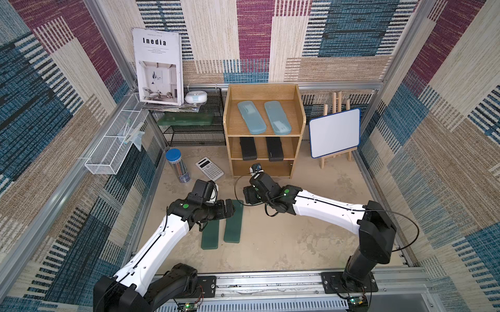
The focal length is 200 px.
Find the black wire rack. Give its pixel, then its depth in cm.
(174, 135), 118.3 cm
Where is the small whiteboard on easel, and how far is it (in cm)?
(330, 134), 100.5 cm
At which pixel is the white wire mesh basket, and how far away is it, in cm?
(108, 157), 71.9 cm
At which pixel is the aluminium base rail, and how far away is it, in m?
(400, 290), 0.751 m
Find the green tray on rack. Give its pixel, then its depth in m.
(168, 118), 1.009 m
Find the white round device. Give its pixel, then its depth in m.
(194, 96), 0.885 m
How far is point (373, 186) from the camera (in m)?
1.084
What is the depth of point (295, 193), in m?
0.591
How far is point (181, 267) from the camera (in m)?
0.674
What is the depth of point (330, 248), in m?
0.843
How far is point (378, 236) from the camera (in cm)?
44.7
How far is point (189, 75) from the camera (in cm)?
92.4
